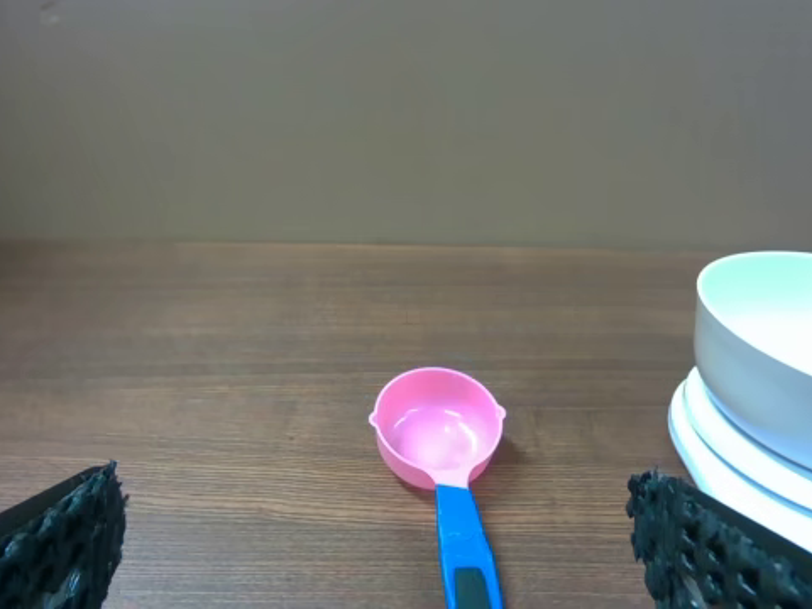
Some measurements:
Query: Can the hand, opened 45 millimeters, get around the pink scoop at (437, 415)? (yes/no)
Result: No.
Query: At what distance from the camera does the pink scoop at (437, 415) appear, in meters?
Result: 0.353 meters.
